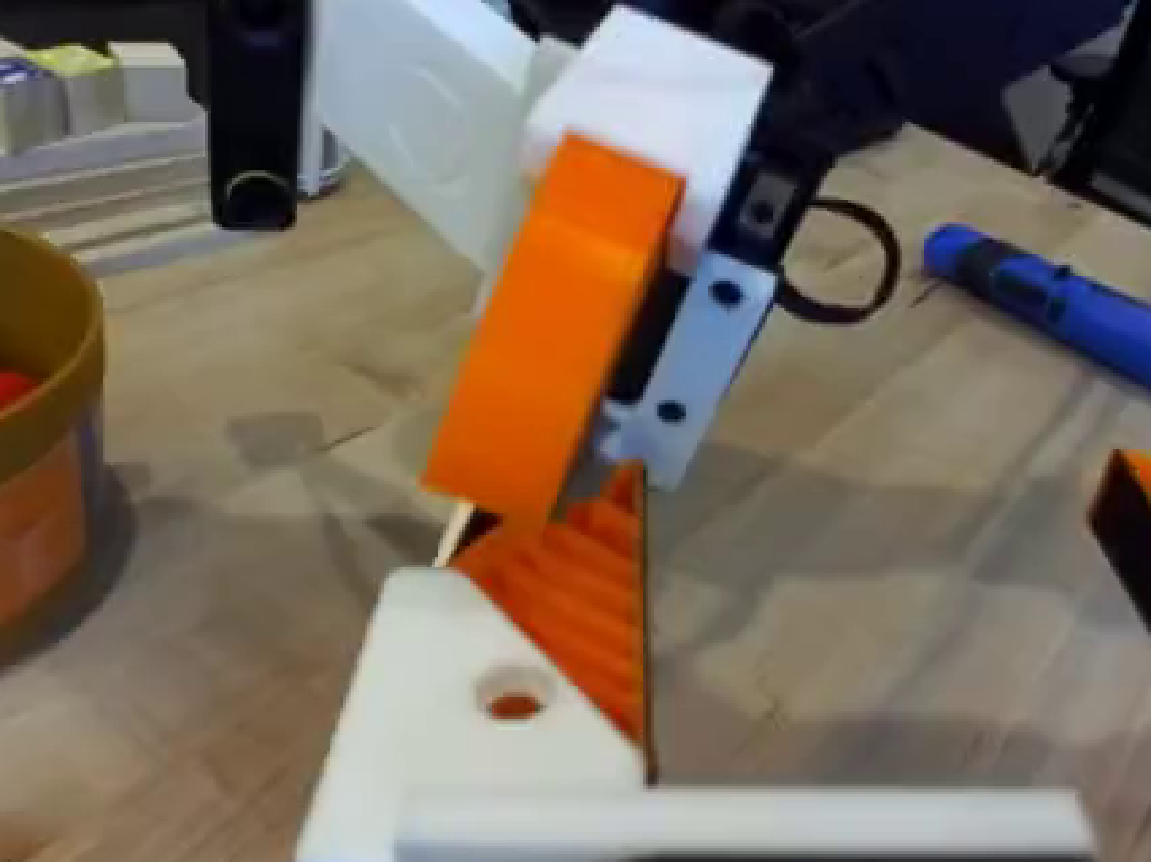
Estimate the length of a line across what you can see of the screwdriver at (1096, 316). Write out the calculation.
Physical size ≈ 4.1 cm
Edges: (1079, 351), (1109, 290)
Apparent size = √((1109 − 1079)² + (351 − 290)²) = 68 px
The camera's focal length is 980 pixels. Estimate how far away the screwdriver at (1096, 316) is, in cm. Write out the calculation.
Distance from the camera = focal length × physical size ÷ apparent size = 980 × 4.1 ÷ 68 = 59.1 cm
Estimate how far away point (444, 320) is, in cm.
51.0
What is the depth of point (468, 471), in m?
0.134
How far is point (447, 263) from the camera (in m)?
0.559
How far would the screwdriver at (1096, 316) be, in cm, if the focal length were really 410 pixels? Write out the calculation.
Distance from the camera = focal length × physical size ÷ apparent size = 410 × 4.1 ÷ 68 = 24.7 cm
